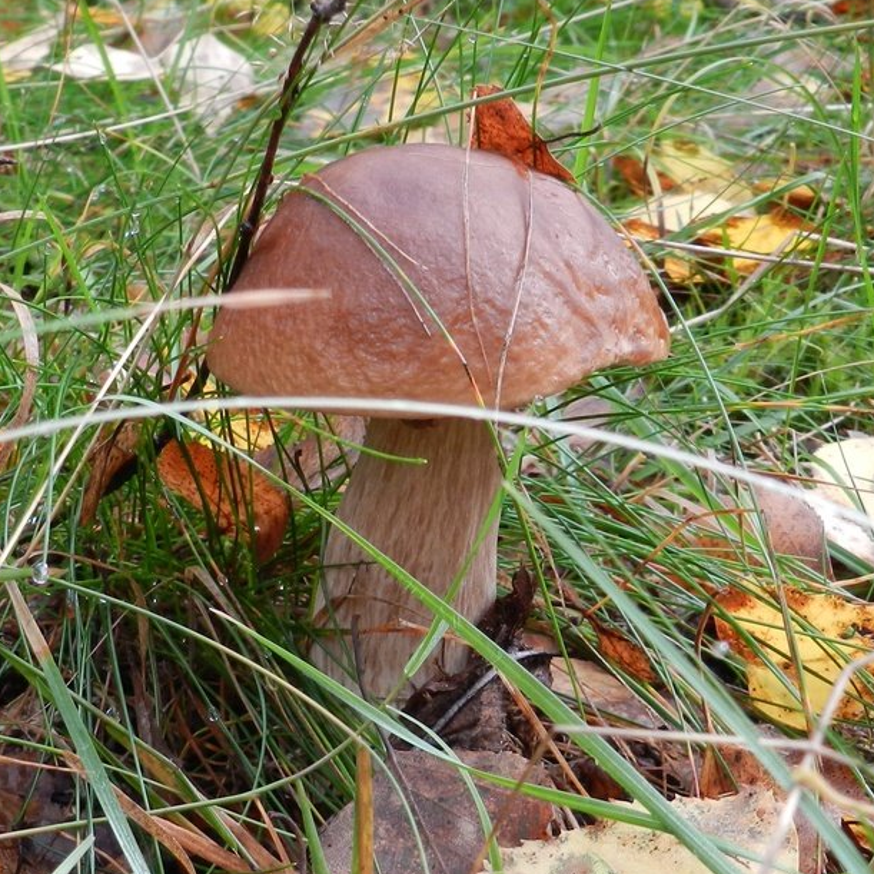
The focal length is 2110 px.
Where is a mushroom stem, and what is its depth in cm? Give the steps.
Position in the image: (418, 534)
Endpoints: (359, 681), (457, 419)
Apparent span = √((457 − 359)² + (681 − 419)²) = 280 px
Physical span ≈ 4.7 cm
Depth = focal length × physical span / apparent span = 2110 × 4.7 / 280 = 35.4 cm
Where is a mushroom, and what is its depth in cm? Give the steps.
Position in the image: (435, 336)
Endpoints: (356, 680), (475, 152)
Apparent span = √((475 − 356)² + (680 − 152)²) = 541 px
Physical span ≈ 8.0 cm
Depth = focal length × physical span / apparent span = 2110 × 8.0 / 541 = 31.2 cm
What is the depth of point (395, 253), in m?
0.307
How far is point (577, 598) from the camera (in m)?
0.374
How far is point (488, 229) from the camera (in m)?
0.309
